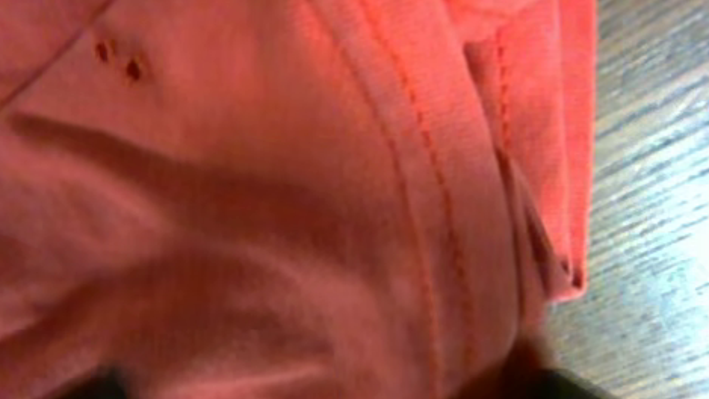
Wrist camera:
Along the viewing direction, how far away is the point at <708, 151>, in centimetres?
roughly 8.1 cm
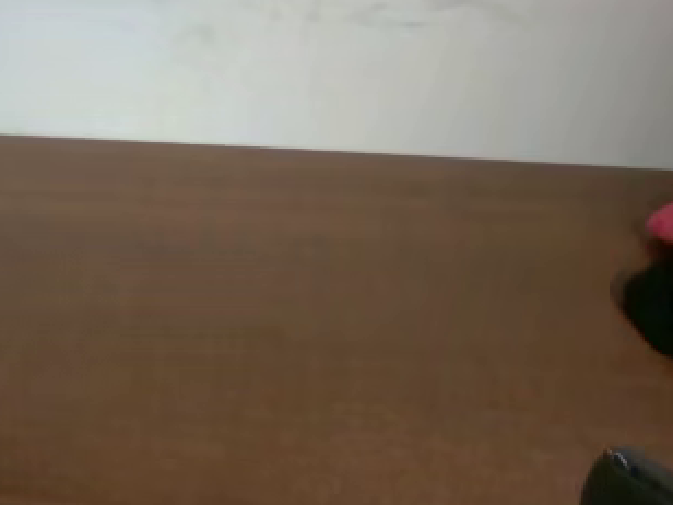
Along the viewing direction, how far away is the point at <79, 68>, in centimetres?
roughly 58.1 cm
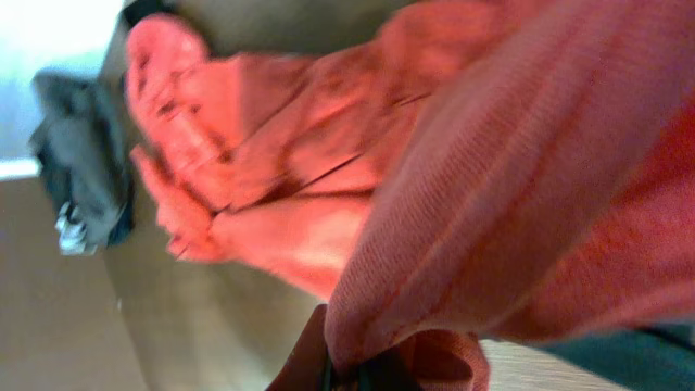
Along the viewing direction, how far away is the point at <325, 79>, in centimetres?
roughly 25.1 cm
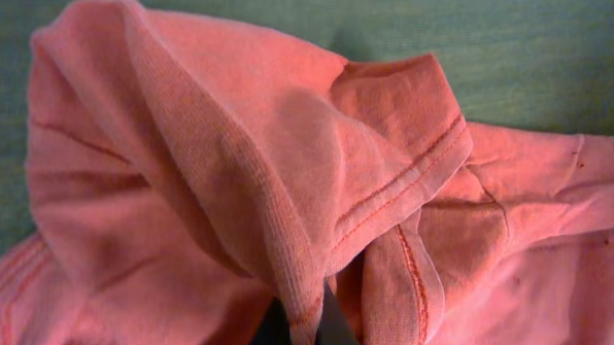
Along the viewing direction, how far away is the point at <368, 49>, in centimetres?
roughly 16.6 cm
